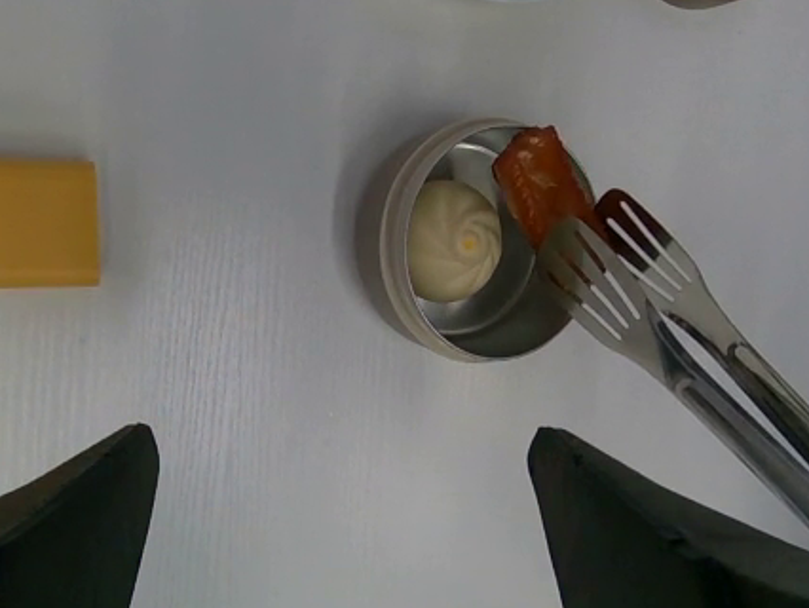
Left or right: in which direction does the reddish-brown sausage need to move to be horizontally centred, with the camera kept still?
Left
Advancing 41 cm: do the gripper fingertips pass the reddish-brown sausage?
Yes
